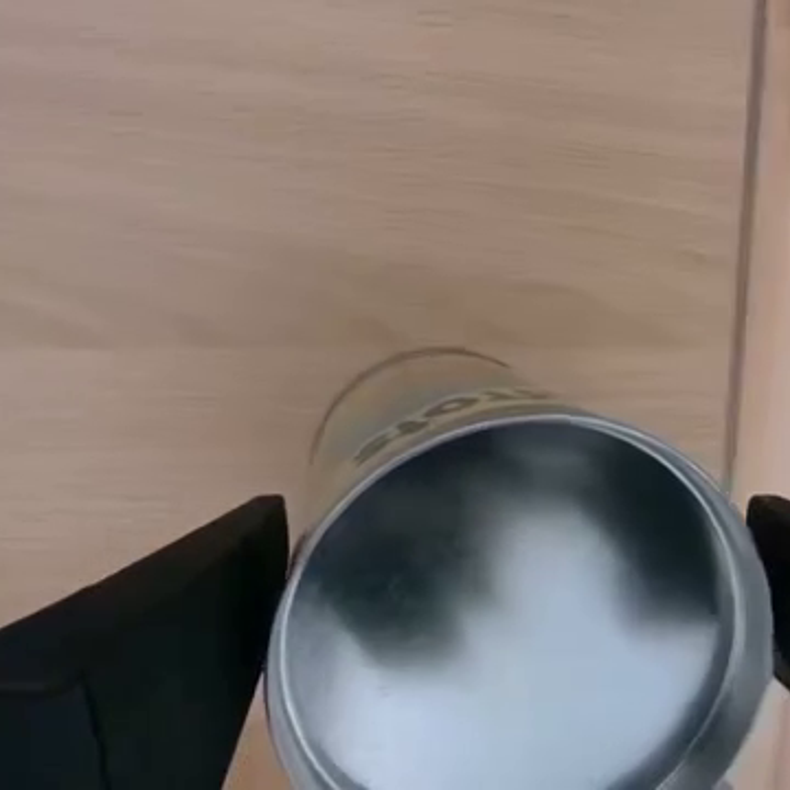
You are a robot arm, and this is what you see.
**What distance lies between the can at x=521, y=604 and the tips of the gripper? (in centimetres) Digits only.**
1.5

